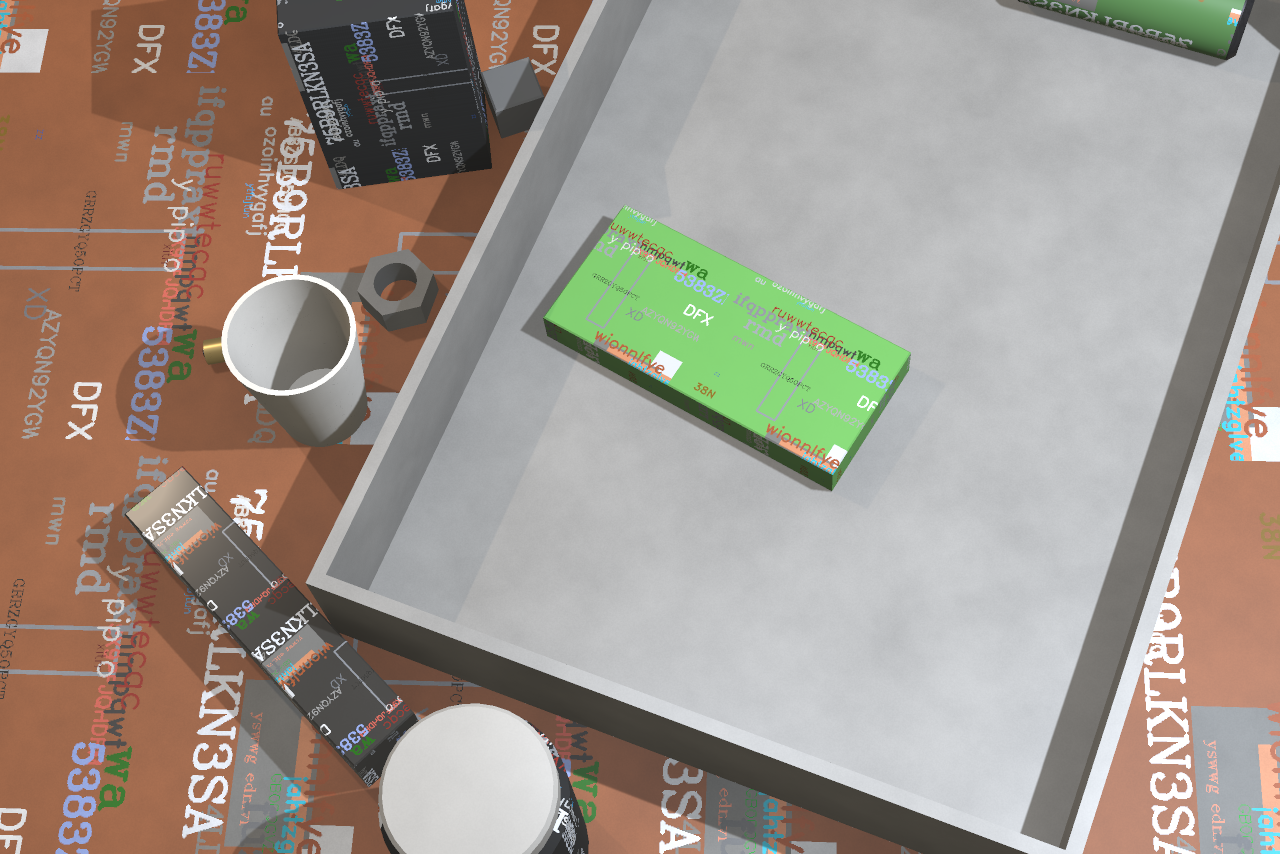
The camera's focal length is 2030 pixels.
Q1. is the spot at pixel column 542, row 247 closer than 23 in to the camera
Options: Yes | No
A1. No

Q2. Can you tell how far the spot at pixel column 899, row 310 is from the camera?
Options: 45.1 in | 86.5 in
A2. 45.1 in

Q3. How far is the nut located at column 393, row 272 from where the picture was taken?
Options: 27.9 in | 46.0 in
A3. 46.0 in

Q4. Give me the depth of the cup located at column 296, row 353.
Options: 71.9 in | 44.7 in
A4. 44.7 in

